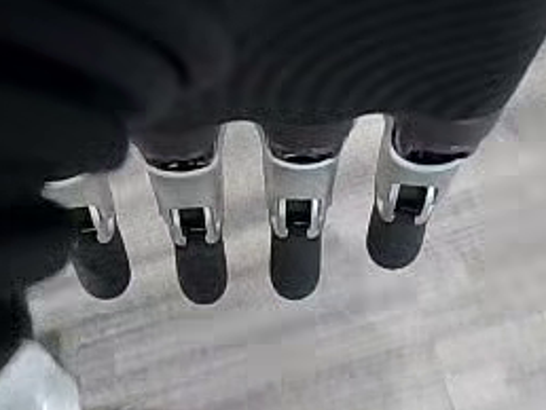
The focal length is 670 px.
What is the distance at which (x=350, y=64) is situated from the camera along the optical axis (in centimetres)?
8.5

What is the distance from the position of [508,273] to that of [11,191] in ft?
2.063

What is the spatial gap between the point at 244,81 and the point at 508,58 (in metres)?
0.034

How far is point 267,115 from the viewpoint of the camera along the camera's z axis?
94 millimetres

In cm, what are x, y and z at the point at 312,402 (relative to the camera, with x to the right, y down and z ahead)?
(4.0, 19.9, 65.1)

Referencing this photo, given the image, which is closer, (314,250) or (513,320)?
(314,250)

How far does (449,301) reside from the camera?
0.646 metres

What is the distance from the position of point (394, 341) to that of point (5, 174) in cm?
61.6

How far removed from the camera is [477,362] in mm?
628

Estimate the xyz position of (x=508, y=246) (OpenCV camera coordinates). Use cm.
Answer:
(22.5, 4.1, 64.7)

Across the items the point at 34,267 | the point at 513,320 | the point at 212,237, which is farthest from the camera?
the point at 513,320

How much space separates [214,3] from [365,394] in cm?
61.8

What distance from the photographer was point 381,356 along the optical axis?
2.124 feet

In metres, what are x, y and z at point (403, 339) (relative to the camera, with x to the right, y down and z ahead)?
(0.128, 0.132, 0.647)

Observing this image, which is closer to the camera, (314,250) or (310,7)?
(310,7)

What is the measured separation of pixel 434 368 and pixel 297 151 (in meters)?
0.545

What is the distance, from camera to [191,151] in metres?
0.115

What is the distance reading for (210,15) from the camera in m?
0.069

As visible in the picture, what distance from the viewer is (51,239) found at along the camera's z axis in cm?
7.6

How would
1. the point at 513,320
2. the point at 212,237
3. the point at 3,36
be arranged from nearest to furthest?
the point at 3,36, the point at 212,237, the point at 513,320

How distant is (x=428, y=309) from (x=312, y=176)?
20.86 inches

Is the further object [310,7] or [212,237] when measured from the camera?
[212,237]

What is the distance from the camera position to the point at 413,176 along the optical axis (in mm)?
149
